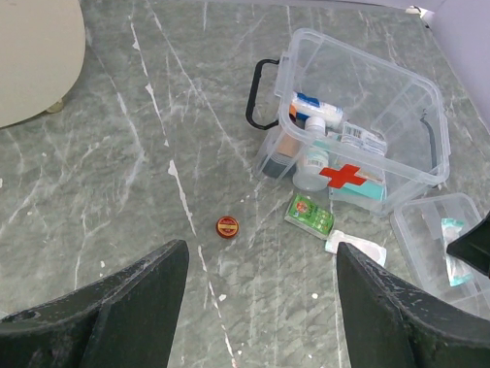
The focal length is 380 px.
After rotating the frame by 180°, which direction from the small red cap at pixel (226, 226), left or right, would you look to find the green packet at pixel (304, 213)? -> Left
Suppose the camera faces due south. Is the green packet at pixel (304, 213) on the east or west side of the small red cap at pixel (226, 226)? -> West
